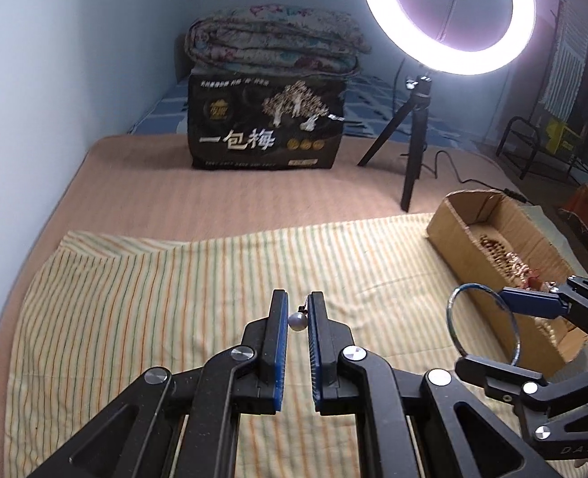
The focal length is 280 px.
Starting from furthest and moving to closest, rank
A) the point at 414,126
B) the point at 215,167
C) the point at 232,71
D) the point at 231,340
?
the point at 232,71 > the point at 215,167 > the point at 414,126 > the point at 231,340

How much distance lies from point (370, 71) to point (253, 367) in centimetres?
171.6

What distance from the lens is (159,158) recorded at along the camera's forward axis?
415 millimetres

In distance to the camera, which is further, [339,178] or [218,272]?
[339,178]

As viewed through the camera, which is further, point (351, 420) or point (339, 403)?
point (351, 420)

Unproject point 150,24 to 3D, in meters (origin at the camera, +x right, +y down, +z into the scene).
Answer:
(-0.402, -0.593, 0.523)

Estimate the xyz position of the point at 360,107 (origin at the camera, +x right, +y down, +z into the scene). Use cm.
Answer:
(21.0, -41.6, 79.7)

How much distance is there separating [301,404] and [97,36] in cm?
64.3

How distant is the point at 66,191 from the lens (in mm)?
325

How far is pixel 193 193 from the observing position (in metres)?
0.36

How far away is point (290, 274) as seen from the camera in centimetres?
28.2

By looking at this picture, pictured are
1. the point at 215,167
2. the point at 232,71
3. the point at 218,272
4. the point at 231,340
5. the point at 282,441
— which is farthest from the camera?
the point at 232,71

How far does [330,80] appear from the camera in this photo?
1.167 feet

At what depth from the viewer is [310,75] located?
3.205ft

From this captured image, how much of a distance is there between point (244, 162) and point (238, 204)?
91 mm

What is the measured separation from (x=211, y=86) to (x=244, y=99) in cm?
5.2

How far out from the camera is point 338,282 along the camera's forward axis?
28.1 cm

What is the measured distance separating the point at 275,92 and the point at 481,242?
360 millimetres

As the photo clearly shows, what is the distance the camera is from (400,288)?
0.923 ft

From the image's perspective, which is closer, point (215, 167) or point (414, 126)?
point (414, 126)

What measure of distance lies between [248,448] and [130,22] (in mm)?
789

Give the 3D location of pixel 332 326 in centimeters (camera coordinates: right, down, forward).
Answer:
(1.5, 3.3, 10.1)

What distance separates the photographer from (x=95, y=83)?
36.6 centimetres
